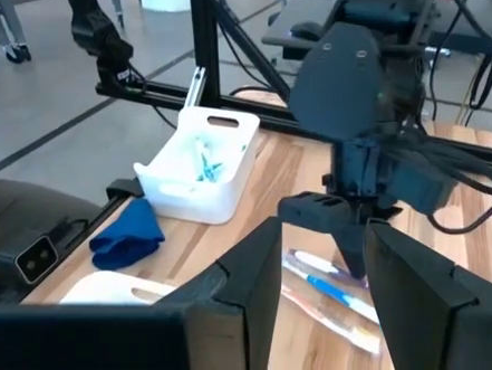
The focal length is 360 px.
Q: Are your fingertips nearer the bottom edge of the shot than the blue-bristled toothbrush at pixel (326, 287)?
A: no
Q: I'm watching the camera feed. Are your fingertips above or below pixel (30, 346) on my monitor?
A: above
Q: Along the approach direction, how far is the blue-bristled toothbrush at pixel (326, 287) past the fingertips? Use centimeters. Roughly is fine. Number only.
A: 27
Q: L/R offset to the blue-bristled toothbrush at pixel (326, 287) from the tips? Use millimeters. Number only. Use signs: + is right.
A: +33
